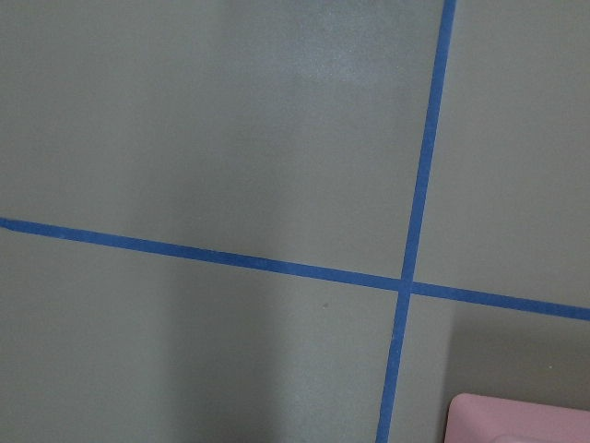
distance from camera to the pink tray located at (516, 420) (cm): 29.4
the surface at (526, 49) depth (from camera) (cm): 35.0
spatial distance the pink tray located at (516, 420) to the surface at (17, 130) (cm): 44.9
spatial distance the surface at (526, 49) to the surface at (163, 183) (cm): 32.0
the surface at (489, 315) camera distance (cm): 34.9
camera depth of the surface at (17, 130) (cm): 35.9
viewer distance to the surface at (163, 183) (cm): 35.6
